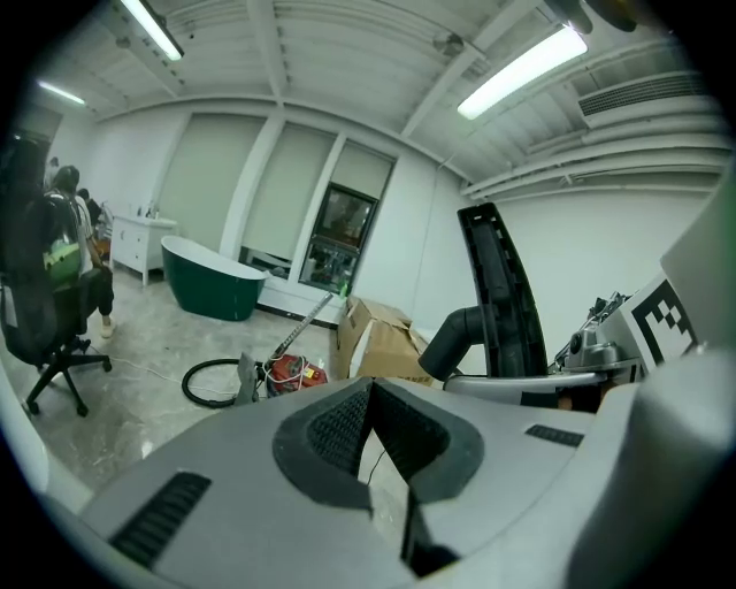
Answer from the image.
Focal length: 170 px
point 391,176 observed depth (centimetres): 204
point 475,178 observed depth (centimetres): 207
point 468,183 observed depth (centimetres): 216
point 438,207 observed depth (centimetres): 223
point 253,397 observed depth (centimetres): 59
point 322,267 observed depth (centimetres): 236
